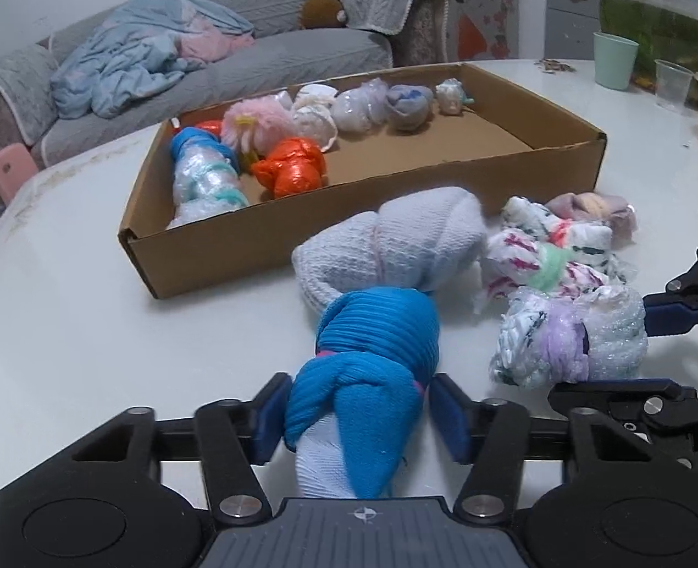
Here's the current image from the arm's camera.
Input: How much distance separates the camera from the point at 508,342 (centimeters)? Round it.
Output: Around 14 cm
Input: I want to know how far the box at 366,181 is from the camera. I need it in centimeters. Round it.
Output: Around 22 cm
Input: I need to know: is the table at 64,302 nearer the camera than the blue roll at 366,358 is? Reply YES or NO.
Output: NO
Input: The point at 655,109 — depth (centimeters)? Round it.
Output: Around 42 cm
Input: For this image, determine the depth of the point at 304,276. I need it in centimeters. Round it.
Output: Around 19 cm
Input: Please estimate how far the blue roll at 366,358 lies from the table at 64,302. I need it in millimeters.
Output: Around 235 mm
